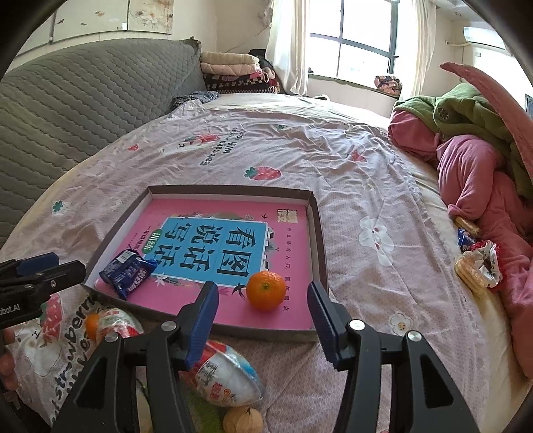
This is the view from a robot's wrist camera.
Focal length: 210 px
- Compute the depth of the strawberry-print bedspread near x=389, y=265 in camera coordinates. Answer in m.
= 0.254
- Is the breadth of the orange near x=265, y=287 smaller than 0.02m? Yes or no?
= no
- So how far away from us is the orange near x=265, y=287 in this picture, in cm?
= 18.9
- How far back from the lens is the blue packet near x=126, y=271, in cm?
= 20.2
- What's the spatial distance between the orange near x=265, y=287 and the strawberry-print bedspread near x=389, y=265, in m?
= 0.191
